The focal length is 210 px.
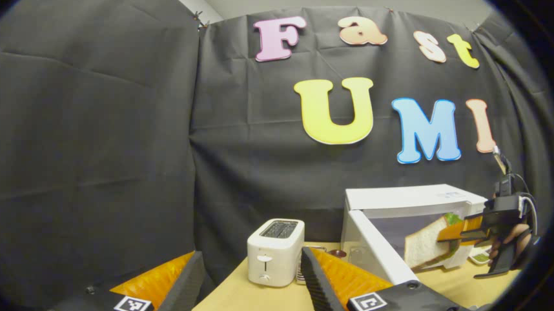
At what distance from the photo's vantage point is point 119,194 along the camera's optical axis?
508mm

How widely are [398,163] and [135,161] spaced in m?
1.032

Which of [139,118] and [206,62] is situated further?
[206,62]

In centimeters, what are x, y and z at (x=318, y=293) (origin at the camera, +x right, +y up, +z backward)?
(2.6, -8.5, -8.8)

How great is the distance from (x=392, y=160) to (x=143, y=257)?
1079 mm

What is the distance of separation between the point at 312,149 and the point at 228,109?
0.425 metres

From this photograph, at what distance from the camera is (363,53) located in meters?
0.835

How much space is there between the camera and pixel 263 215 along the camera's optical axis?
0.881 m

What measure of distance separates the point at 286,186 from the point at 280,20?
3.354 ft

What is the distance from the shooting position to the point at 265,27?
954mm

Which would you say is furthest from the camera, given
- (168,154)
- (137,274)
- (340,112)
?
(340,112)

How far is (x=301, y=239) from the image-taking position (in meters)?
0.587

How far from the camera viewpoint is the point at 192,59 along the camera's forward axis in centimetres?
89.5

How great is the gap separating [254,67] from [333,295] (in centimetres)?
103.7

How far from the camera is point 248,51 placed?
955 millimetres

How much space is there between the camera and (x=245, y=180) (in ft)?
2.910

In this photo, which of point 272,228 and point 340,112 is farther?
point 340,112

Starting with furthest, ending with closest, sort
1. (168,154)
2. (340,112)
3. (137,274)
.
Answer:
(340,112) → (168,154) → (137,274)

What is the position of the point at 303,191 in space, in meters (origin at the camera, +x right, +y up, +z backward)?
(0.114, -0.169, -0.847)

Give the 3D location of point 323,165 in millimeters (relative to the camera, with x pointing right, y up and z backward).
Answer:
(195, -46, -841)

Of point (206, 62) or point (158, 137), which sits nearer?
point (158, 137)

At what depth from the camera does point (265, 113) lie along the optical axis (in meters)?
0.892

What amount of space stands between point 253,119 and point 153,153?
1.487 ft
